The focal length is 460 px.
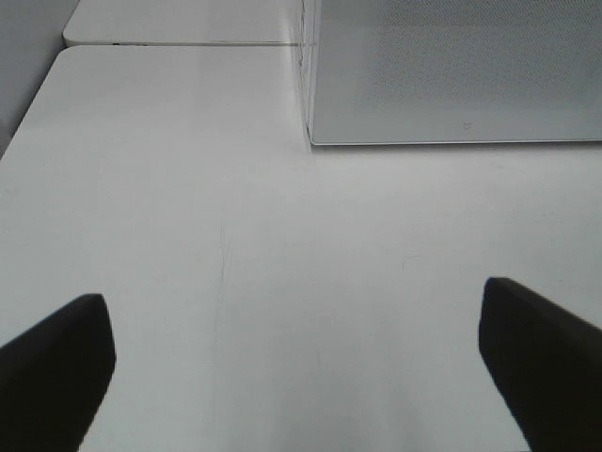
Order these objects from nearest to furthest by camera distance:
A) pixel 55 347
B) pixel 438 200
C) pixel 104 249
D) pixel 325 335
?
1. pixel 55 347
2. pixel 325 335
3. pixel 104 249
4. pixel 438 200

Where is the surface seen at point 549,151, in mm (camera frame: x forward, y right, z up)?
(543, 290, 63)

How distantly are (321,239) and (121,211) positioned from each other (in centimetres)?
20.2

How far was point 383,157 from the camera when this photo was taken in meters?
0.530

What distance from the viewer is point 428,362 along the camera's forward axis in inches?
14.50

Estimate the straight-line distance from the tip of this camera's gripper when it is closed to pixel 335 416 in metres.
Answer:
0.250

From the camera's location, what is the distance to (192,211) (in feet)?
1.540

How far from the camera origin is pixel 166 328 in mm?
382

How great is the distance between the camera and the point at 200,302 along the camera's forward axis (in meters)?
0.399

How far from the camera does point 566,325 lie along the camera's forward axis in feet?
0.304

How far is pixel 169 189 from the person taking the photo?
19.26 inches

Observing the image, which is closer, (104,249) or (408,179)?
(104,249)

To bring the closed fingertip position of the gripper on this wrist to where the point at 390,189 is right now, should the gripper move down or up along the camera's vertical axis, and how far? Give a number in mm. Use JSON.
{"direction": "up", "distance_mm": 49}

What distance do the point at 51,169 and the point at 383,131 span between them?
1.191 feet

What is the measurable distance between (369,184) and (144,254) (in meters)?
0.240

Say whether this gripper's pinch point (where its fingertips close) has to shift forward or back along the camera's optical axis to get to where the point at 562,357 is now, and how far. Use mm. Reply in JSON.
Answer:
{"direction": "back", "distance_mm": 32}

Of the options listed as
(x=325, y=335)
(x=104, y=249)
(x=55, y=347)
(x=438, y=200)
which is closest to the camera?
(x=55, y=347)

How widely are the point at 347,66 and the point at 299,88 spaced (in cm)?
18.0

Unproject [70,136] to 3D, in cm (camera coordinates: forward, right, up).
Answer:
(54.4, -26.6, 8.1)

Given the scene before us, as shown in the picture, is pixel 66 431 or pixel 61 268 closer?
pixel 66 431

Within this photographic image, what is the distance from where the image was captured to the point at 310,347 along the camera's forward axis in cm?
37.4

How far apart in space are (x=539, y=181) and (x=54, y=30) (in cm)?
67.0

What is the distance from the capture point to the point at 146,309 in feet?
1.292

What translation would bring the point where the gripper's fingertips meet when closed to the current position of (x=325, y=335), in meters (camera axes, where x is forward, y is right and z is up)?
(0.260, 0.022, -0.075)

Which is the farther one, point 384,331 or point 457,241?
point 457,241

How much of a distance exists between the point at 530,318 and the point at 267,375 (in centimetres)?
28.9

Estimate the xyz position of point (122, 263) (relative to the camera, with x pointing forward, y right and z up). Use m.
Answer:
(0.425, -0.161, -0.052)
